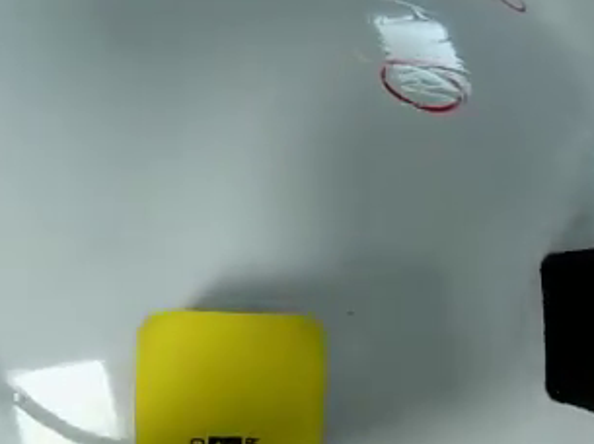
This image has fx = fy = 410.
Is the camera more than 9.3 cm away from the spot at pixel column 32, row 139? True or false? true
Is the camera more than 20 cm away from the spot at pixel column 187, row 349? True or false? false
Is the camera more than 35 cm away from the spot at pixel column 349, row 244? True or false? false
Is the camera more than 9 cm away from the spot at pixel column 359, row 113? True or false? true
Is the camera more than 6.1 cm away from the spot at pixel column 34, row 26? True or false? true
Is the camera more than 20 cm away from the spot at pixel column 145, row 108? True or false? false
